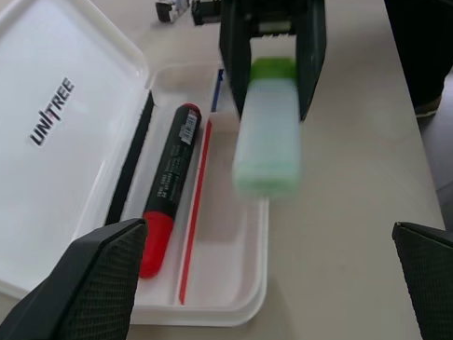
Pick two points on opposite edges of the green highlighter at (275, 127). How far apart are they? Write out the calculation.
Actual span ≈ 2.6 cm
Edges: (240, 127), (299, 127)
Apparent span = 299 − 240 = 59 px
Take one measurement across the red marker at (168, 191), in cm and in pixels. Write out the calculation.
Actual span ≈ 1.7 cm
Edges: (151, 187), (180, 195)
Apparent span = √((180 − 151)² + (195 − 187)²) = 30 px
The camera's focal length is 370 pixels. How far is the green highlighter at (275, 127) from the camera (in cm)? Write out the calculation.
Distance = focal length × actual span ÷ apparent span = 370 × 2.6 ÷ 59 = 16.3 cm
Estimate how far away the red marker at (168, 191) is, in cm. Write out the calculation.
Distance = focal length × actual span ÷ apparent span = 370 × 1.7 ÷ 30 = 21.0 cm
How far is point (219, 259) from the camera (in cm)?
18.2
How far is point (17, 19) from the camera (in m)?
0.201
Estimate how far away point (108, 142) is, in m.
0.228
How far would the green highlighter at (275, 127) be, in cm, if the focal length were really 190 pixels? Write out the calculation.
Distance = focal length × actual span ÷ apparent span = 190 × 2.6 ÷ 59 = 8.4 cm
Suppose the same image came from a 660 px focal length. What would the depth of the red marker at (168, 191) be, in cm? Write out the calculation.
Distance = focal length × actual span ÷ apparent span = 660 × 1.7 ÷ 30 = 37.4 cm
